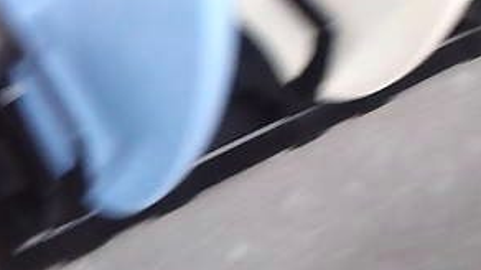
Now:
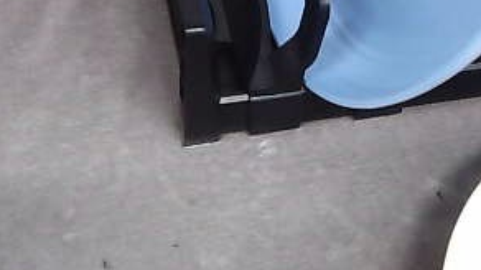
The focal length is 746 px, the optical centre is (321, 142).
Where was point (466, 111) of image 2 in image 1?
[256, 176]
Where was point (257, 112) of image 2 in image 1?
[64, 243]
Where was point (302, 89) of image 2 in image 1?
[95, 209]
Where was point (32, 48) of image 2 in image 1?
out of view
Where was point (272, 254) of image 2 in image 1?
out of view
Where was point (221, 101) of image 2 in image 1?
[25, 244]
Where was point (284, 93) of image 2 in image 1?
[76, 219]
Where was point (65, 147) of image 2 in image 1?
out of view
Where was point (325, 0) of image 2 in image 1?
[78, 131]
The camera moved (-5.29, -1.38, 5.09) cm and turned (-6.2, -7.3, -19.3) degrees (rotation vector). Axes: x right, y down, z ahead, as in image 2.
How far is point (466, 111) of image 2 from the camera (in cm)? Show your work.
In image 1: (256, 176)
Lens distortion: small
Corrected for the turn = (256, 176) rotated by (6.2, 7.3, 19.3) degrees = (355, 89)
Disparity in x = 355 − 466 = -111 px
Pixels from centre = 355 − 321 = 34 px
Depth = (focal length × move right − pixels from centre × move ahead) / disparity = (746 × (-5.29) − 34 × 5.09) / (-111) = (-3946.34 − 173.06) / (-111) = -4119.4 / (-111) = 37.1 cm
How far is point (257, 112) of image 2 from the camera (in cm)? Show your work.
In image 1: (64, 243)
Lens distortion: small
Corrected for the turn = (64, 243) rotated by (6.2, 7.3, 19.3) degrees = (161, 90)
Disparity in x = 161 − 257 = -96 px
Pixels from centre = 161 − 321 = -160 px
Depth = (focal length × move right − pixels from centre × move ahead) / disparity = (746 × (-5.29) − (-160) × 5.09) / (-96) = (-3946.34 − (-814.4)) / (-96) = -3131.94 / (-96) = 32.6 cm
